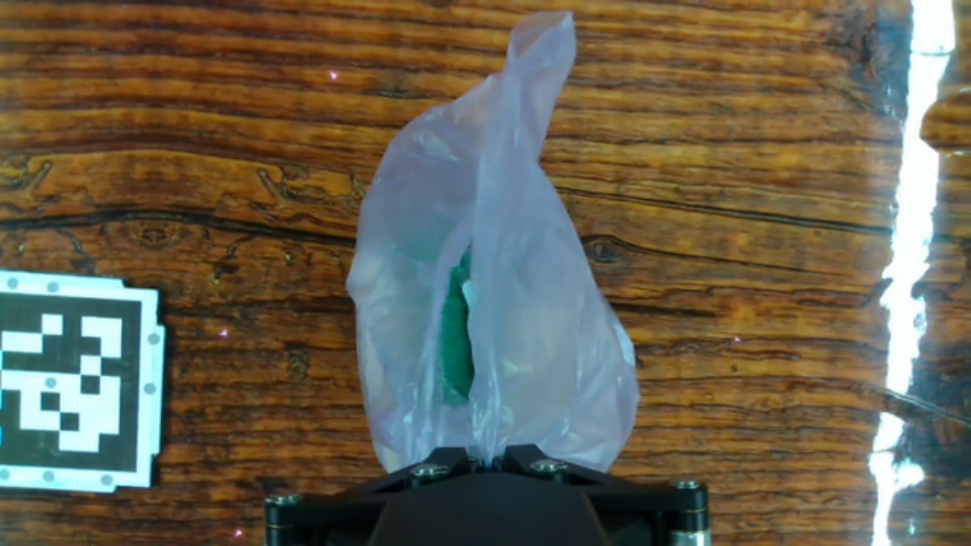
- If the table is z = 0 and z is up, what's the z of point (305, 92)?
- 0.0 centimeters.
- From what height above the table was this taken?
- 59.0 centimeters.
